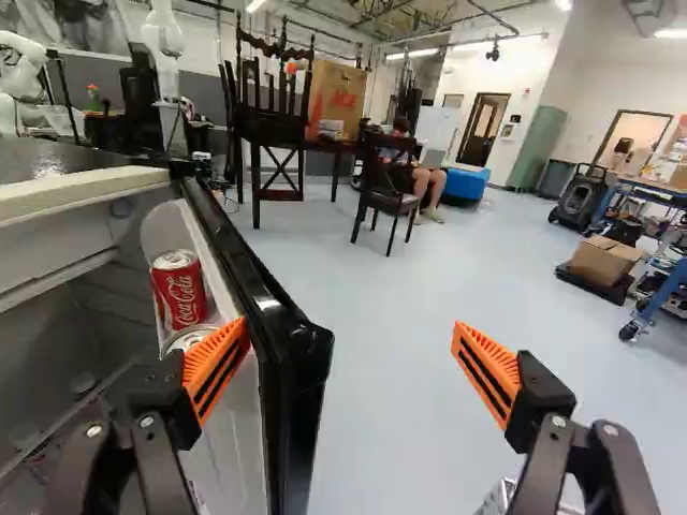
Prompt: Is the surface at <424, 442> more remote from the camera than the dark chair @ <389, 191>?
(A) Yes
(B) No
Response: B

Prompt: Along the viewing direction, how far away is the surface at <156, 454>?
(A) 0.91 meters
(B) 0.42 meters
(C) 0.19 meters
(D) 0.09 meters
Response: D

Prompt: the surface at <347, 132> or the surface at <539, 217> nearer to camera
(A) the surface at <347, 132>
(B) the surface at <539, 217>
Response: A

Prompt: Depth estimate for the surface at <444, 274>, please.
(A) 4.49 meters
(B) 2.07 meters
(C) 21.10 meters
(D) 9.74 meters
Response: B

